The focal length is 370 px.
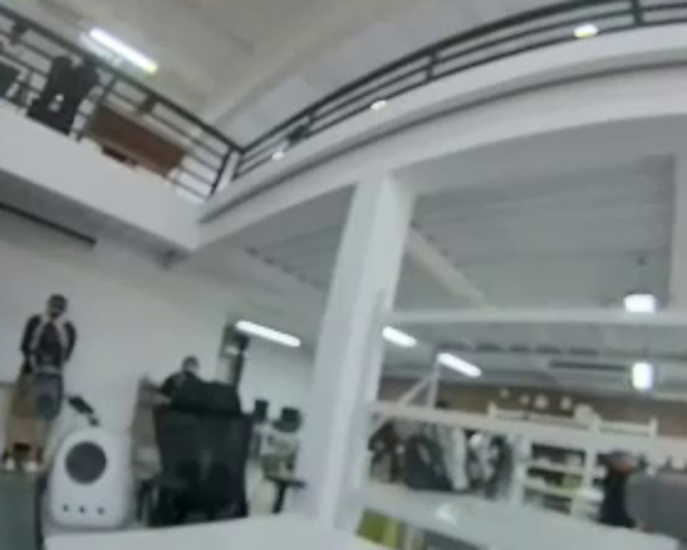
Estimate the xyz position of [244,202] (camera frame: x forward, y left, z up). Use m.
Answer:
(3.236, 0.823, 0.609)

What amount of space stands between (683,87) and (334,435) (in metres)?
2.070

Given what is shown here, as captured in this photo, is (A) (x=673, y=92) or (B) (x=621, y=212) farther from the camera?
(B) (x=621, y=212)

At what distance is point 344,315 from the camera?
1760 millimetres

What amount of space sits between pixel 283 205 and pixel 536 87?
5.678 feet

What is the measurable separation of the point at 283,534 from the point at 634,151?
6.262 ft

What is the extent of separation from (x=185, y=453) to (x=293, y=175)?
6.348 feet

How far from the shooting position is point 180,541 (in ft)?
2.186

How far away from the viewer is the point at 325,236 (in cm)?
346.5

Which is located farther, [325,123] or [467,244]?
[325,123]

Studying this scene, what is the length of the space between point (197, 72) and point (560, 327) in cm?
655.4

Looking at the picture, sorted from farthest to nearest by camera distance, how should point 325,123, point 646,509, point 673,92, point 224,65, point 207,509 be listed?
point 224,65, point 325,123, point 207,509, point 673,92, point 646,509

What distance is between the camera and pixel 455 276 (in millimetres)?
3355

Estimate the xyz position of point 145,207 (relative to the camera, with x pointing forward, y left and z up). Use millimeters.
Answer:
(3475, 1807, 667)

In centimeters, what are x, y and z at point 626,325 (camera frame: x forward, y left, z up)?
(99.7, -92.9, -12.1)

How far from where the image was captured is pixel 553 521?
4.007 feet

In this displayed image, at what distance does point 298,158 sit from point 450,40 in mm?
1347

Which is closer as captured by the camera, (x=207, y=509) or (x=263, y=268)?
(x=207, y=509)

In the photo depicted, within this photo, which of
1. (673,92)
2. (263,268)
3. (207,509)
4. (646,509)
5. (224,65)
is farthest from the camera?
(224,65)

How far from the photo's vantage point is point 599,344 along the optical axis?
4.460 feet

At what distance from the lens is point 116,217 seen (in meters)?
3.295

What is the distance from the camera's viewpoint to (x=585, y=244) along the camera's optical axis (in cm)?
239.9

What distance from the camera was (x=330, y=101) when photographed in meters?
3.337
